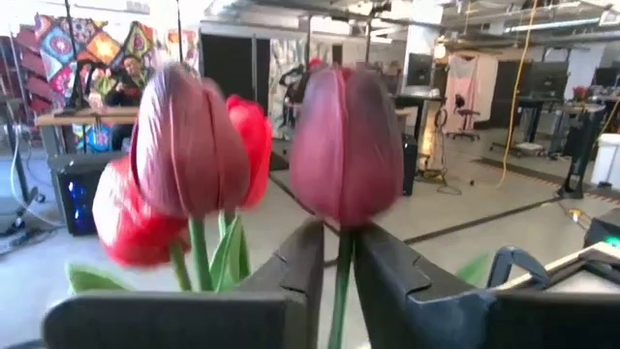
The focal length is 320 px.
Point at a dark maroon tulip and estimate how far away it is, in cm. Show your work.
Location: (347, 150)
Endpoints: (346, 70), (346, 225)
Apparent size = 225 - 70 = 155 px
Physical size ≈ 4.2 cm
Distance = focal length × physical size / apparent size = 320 × 4.2 / 155 = 8.7 cm
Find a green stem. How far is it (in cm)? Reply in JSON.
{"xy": [197, 222], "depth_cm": 10.0}
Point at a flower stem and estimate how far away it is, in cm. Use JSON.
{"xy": [177, 256], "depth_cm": 10.9}
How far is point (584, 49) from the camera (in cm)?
470.9
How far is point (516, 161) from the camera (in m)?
4.880
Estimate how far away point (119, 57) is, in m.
3.870
